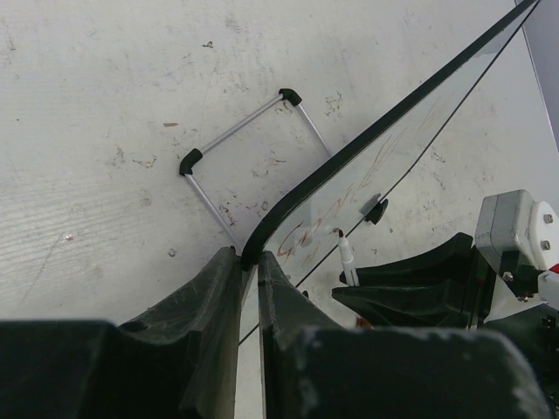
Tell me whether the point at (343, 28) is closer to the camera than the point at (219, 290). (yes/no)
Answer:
no
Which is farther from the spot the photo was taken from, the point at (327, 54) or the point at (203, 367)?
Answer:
point at (327, 54)
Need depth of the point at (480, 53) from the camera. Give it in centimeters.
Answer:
22.1
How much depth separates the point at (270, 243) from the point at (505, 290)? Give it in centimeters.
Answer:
11.6
